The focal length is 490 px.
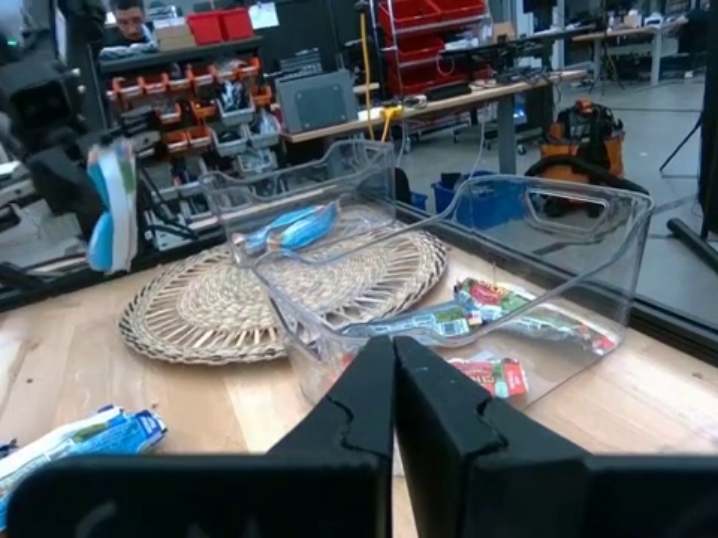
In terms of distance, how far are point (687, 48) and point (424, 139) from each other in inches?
116.46

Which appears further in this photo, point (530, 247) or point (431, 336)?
point (530, 247)

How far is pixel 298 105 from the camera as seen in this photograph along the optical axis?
2348mm

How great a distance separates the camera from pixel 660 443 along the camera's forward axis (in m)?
0.28

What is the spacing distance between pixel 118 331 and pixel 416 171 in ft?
11.65

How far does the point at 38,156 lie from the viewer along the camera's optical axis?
1.260 feet

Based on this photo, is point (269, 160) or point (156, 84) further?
point (269, 160)

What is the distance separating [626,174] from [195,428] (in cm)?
364.6

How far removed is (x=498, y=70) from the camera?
3.57 metres

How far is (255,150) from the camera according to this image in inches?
92.63

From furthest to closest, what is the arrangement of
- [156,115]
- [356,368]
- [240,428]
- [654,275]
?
1. [654,275]
2. [156,115]
3. [240,428]
4. [356,368]

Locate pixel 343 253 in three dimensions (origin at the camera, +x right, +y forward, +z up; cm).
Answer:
(-2.0, 60.6, 2.0)

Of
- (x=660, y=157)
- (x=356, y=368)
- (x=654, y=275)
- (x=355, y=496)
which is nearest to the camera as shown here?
(x=355, y=496)

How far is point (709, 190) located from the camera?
7.864 feet

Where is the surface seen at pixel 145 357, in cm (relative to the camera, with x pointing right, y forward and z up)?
(-20.9, 46.7, -8.7)

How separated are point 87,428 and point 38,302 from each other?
1.347 feet

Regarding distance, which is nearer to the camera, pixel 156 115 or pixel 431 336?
pixel 431 336

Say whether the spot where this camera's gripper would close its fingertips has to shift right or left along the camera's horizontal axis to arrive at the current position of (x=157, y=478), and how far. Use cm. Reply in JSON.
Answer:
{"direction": "left", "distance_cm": 2.2}

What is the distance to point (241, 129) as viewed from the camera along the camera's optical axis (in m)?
2.33

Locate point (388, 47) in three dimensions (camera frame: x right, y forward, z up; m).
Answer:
(0.266, 4.489, 2.057)

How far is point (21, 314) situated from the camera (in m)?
0.62

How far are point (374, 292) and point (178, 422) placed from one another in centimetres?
22.3

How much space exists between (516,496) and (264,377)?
376 millimetres

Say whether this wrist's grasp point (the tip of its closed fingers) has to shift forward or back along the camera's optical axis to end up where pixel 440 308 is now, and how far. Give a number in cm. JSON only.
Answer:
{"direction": "forward", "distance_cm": 29.2}

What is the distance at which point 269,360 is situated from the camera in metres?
0.43

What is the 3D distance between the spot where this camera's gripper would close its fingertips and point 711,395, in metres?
0.30

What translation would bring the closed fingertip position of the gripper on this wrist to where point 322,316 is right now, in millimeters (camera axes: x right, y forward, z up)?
(-43, 360, -27)
